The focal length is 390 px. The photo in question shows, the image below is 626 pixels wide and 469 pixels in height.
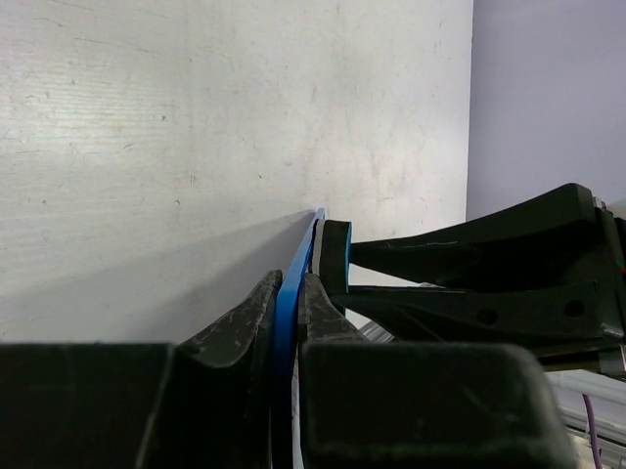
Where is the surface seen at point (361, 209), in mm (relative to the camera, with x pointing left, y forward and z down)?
(-66, 458, -34)

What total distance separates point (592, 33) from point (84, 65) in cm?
79.2

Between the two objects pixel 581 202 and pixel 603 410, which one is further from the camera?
pixel 603 410

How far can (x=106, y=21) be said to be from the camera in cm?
21.5

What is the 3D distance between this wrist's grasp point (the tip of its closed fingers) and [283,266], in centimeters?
20.7

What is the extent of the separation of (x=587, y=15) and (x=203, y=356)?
33.84 inches

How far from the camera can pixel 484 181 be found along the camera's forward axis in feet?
2.624

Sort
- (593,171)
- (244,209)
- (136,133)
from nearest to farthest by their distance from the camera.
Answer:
(136,133) → (244,209) → (593,171)

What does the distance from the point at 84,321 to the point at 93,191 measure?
0.249 ft

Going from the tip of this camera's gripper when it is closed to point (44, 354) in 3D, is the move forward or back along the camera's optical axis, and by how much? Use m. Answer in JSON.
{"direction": "back", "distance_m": 0.115}

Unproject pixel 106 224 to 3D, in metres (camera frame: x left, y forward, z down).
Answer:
(0.118, 0.227, -0.008)

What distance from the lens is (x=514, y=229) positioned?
18.2 centimetres

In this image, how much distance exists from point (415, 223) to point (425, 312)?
42.0 cm

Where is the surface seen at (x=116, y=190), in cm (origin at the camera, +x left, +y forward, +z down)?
(11.3, 22.9, -2.9)

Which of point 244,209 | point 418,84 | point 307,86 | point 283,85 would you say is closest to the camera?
point 244,209

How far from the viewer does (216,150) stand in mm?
284

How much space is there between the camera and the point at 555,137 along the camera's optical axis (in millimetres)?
709

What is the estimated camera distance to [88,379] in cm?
3.3

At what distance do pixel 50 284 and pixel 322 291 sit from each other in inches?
6.60

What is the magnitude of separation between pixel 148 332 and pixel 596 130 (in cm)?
78.8

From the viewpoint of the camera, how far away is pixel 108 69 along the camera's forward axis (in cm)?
21.8

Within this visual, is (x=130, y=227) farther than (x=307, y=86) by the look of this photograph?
No

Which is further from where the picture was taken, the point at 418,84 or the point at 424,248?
the point at 418,84

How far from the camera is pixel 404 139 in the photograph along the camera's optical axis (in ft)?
1.735

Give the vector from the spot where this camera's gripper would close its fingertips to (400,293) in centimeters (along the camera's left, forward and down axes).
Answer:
(-5.3, 4.3, 1.1)

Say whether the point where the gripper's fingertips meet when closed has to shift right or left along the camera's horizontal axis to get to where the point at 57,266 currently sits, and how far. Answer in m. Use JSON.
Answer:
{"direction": "left", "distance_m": 0.130}

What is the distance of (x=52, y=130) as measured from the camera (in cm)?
20.0
